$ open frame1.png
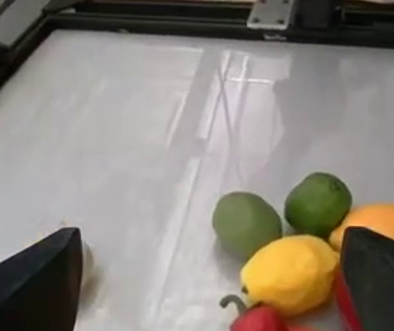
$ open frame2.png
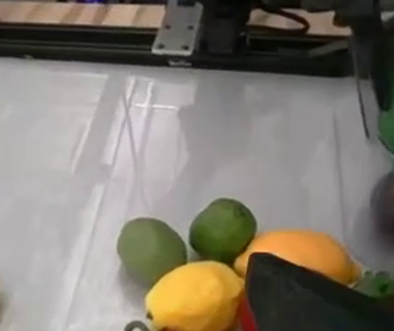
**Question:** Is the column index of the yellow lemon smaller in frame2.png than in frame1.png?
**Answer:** yes

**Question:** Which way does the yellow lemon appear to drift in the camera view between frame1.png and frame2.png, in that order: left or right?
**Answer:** left

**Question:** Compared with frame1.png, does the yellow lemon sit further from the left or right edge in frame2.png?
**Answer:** right

